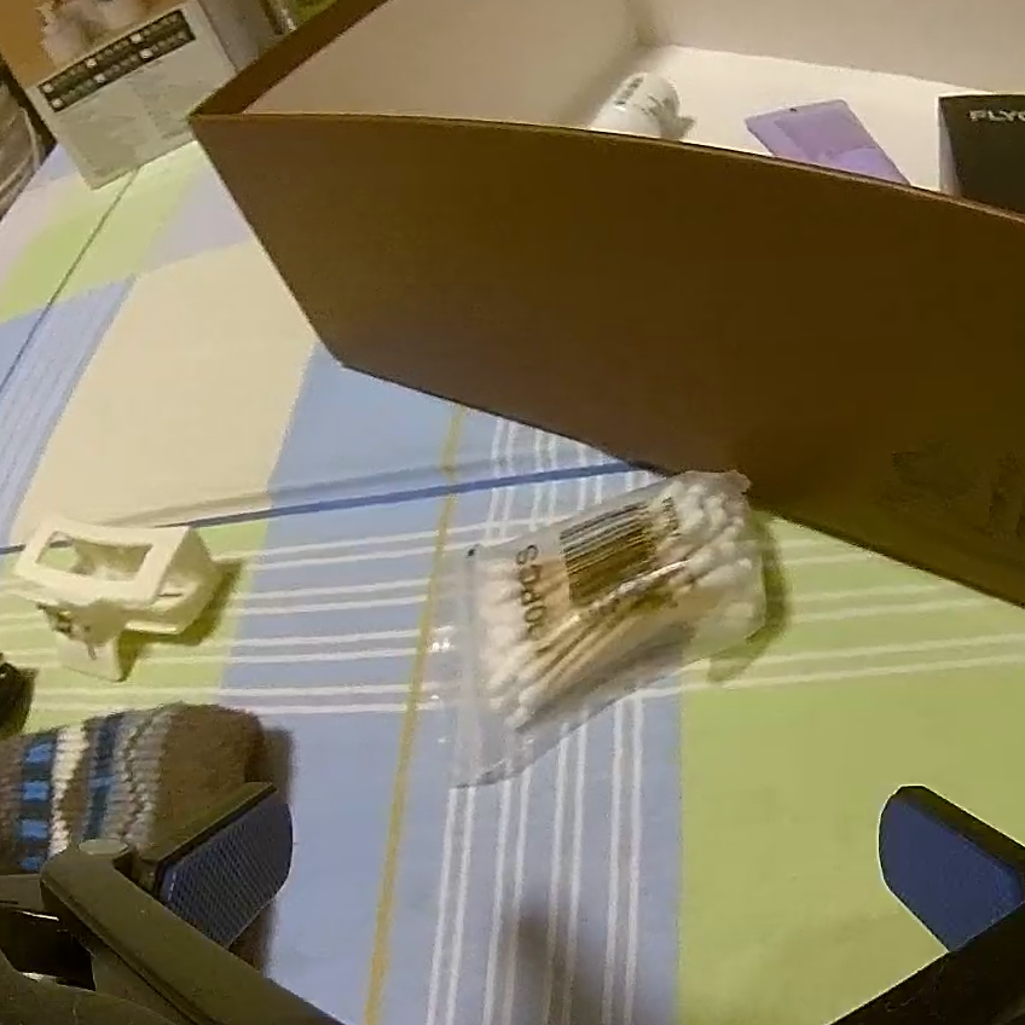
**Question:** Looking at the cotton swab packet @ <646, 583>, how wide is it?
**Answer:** 47 millimetres

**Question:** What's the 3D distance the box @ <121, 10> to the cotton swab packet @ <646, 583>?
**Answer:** 483 millimetres

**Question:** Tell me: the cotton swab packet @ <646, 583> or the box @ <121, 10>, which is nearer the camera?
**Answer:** the cotton swab packet

